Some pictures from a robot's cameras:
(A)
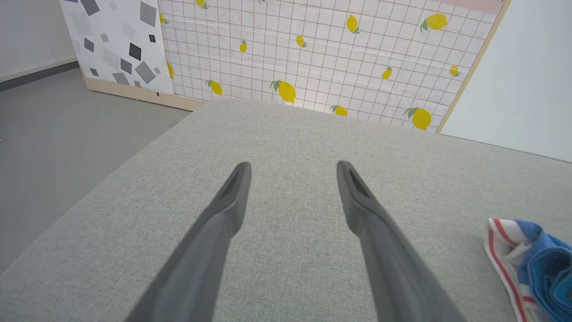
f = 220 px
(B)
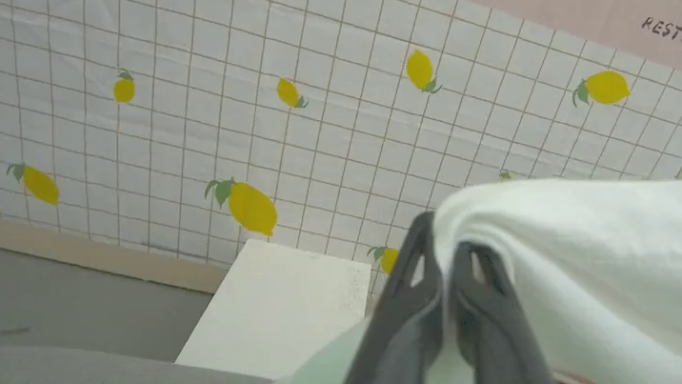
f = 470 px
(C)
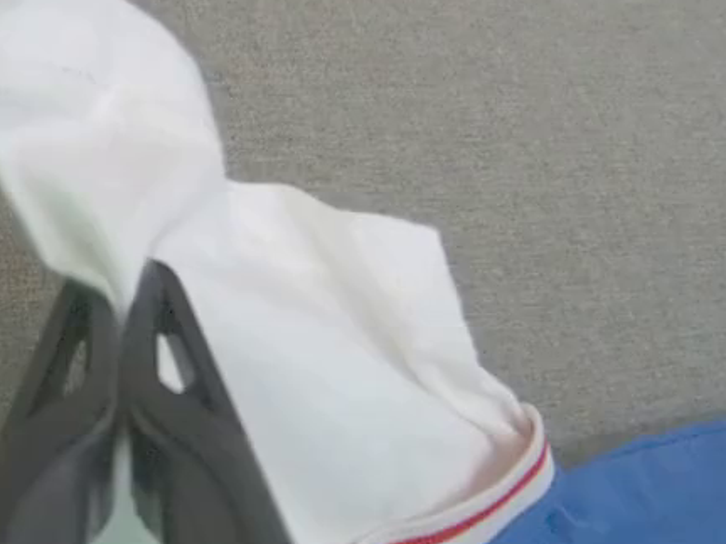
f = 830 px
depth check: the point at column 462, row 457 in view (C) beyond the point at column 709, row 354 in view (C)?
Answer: no
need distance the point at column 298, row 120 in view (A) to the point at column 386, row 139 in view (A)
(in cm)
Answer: 16.2
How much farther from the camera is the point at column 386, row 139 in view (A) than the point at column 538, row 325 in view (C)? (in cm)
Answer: 13.9
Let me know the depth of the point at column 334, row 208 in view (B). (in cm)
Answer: 79.1
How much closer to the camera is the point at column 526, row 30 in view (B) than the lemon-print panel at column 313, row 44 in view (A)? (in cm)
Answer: 21.6
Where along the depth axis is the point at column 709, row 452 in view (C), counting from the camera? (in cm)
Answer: 26.6
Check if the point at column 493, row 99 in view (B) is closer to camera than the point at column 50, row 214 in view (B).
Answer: yes
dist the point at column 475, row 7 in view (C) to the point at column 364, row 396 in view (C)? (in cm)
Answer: 16.2
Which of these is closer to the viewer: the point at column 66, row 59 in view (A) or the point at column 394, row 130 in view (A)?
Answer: point at column 394, row 130 in view (A)
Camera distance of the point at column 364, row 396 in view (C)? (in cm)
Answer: 16.5
